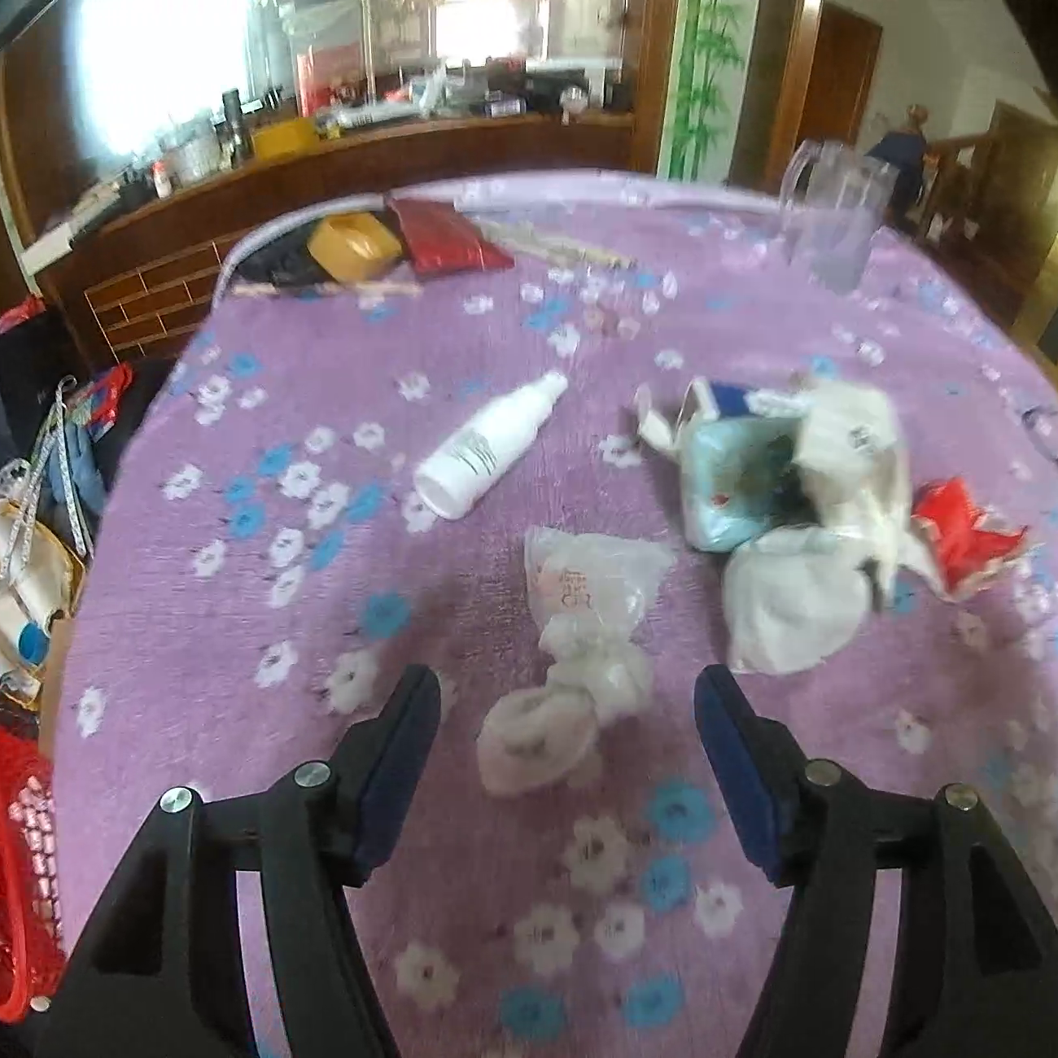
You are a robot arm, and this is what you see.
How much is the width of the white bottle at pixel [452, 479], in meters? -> I'd say 0.028 meters.
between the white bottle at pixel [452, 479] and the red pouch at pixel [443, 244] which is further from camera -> The red pouch, it's more distant.
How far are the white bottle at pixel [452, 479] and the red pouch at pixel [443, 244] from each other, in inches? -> ~10.7 inches
